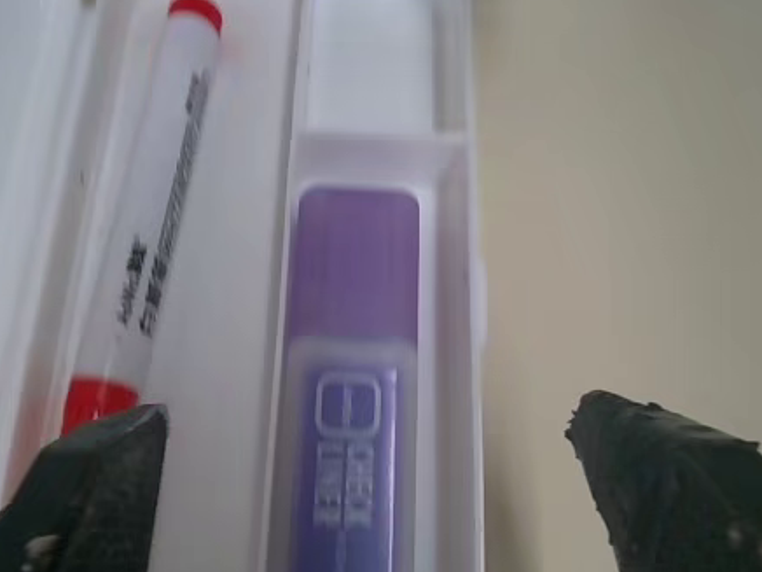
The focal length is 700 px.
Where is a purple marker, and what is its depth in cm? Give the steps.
Position in the image: (348, 411)
Edge pixels: (278, 471), (413, 474)
Apparent size = √((413 − 278)² + (474 − 471)²) = 135 px
Real size ≈ 2.5 cm
Distance = focal length × real size / apparent size = 700 × 2.5 / 135 = 13.0 cm
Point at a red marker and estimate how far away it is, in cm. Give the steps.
Position in the image: (116, 354)
Edge pixels: (118, 210), (179, 226)
Apparent size = √((179 − 118)² + (226 − 210)²) = 63 px
Real size ≈ 1.3 cm
Distance = focal length × real size / apparent size = 700 × 1.3 / 63 = 14.4 cm
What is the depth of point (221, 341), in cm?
15.2
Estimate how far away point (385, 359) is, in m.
0.131
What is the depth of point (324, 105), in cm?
16.9
